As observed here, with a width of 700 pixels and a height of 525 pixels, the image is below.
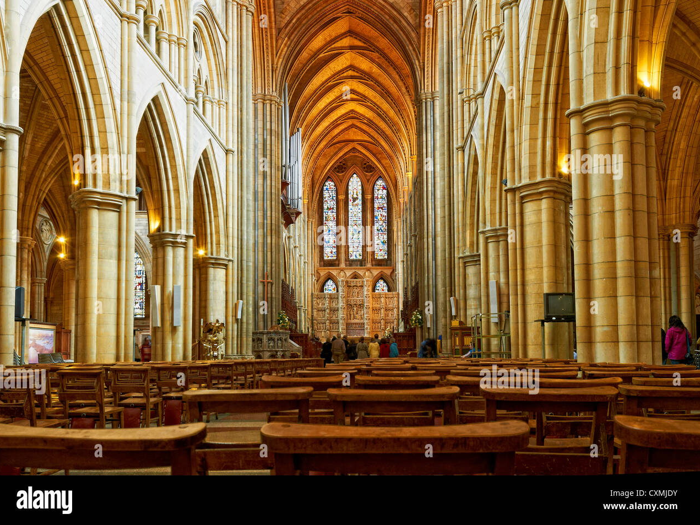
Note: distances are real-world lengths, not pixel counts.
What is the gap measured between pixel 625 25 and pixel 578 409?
7.33m

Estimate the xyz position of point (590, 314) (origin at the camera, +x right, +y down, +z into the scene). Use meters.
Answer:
(3.26, 0.71, 8.69)

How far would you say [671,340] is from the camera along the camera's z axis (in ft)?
31.9

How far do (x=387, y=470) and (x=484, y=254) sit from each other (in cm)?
1591

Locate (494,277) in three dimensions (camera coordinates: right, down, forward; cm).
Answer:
(378, 39, 1666)

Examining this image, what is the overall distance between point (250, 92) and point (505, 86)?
1335cm

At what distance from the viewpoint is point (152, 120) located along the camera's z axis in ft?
52.7

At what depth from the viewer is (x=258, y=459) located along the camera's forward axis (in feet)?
8.89

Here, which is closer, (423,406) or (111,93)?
(423,406)

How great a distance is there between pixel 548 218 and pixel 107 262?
8673 mm

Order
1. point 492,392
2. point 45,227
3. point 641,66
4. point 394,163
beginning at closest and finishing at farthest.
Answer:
point 492,392 → point 641,66 → point 45,227 → point 394,163

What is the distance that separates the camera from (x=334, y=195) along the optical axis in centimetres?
5678

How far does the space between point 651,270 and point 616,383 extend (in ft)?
18.4

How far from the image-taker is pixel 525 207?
12.2 meters

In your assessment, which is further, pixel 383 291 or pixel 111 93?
pixel 383 291

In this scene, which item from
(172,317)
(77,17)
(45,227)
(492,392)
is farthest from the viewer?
(45,227)

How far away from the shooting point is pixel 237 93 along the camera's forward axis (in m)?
23.2

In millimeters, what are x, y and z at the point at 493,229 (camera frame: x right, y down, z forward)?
(3704, -838, 16455)

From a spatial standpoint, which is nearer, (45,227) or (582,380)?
(582,380)

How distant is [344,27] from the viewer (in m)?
35.9

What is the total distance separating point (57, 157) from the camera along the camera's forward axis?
2225 cm

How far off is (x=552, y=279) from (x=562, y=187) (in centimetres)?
173

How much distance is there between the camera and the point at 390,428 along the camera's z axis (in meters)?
1.76
